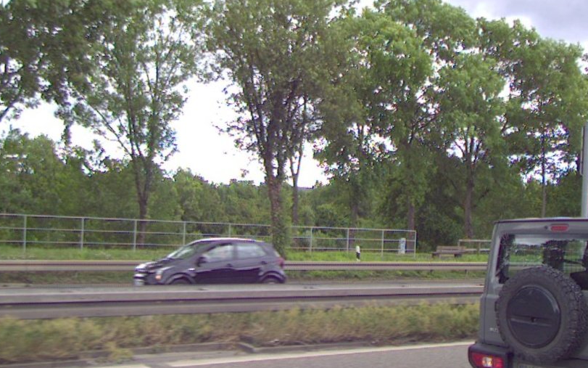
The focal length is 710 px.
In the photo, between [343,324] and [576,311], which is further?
[343,324]

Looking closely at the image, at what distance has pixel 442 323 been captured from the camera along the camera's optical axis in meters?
4.55

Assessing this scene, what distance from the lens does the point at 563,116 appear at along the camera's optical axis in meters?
43.3

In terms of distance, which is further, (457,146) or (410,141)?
(457,146)

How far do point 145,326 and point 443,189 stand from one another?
134 ft

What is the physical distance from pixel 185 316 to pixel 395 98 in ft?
99.8

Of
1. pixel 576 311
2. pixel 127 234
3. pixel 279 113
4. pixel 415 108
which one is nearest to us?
pixel 576 311

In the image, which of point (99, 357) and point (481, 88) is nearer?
point (99, 357)

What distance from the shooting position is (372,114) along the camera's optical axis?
36635mm

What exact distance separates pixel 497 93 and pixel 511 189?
47.8 ft

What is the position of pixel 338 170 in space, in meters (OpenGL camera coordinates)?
(2.31, 0.68, -37.68)

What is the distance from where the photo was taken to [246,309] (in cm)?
1037

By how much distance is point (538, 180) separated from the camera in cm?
5834

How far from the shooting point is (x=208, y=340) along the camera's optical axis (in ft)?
31.1

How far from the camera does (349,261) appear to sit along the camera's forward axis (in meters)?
27.0

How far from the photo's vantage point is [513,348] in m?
4.45

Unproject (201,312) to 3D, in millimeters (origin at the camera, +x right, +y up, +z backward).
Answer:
(-1308, -1734, -9915)

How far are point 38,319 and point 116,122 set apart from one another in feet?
86.5

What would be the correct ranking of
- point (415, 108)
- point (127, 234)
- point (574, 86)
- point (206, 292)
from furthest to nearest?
1. point (415, 108)
2. point (574, 86)
3. point (127, 234)
4. point (206, 292)

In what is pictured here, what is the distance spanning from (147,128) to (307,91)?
35.6 ft

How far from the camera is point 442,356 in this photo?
15.1ft

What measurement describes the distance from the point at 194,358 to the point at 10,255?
1376cm

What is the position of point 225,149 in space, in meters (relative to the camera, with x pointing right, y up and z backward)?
(-2.73, 1.27, -28.14)
